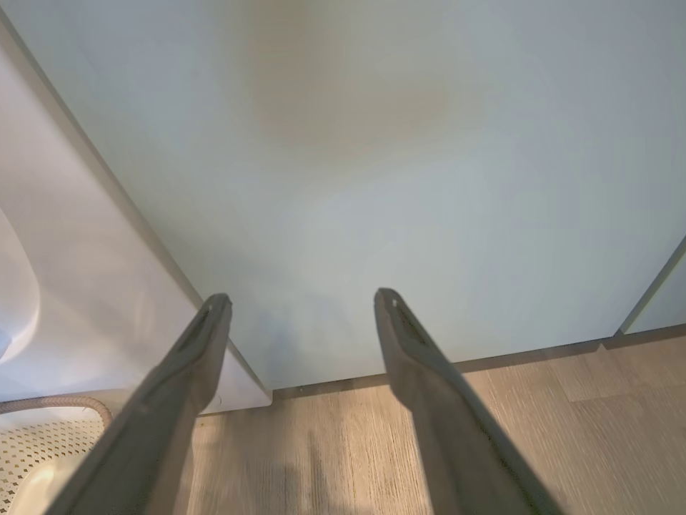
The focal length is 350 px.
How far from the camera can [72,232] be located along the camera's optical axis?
218 millimetres

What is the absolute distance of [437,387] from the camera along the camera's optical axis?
7.6 centimetres

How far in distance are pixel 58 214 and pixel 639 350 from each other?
2.240ft

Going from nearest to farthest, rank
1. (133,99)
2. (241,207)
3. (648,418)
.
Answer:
(133,99) → (241,207) → (648,418)

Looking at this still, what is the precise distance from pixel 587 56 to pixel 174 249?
0.28 metres

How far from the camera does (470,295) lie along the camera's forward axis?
1.095 ft

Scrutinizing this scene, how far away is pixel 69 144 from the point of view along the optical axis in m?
0.18

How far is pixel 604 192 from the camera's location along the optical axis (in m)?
0.27

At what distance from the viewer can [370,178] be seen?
22.5 cm

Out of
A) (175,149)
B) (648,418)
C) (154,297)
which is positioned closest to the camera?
(175,149)

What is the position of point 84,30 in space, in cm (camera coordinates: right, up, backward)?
(-11.7, 10.4, -14.2)

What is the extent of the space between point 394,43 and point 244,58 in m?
0.07

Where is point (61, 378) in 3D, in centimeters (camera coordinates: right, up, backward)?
(-32.2, -14.0, -36.0)

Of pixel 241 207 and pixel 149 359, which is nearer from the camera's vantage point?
pixel 241 207

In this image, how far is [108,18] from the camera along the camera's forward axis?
141mm

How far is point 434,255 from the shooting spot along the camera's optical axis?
28.6 centimetres

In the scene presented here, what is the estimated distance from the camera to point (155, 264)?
0.25 m

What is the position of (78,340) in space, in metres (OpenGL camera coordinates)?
(-0.256, -0.081, -0.309)

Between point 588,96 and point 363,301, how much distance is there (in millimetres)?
210

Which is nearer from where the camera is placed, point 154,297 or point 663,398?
point 154,297

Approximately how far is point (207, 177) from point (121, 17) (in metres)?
0.09

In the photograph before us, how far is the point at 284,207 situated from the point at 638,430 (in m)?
0.51

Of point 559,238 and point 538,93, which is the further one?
point 559,238
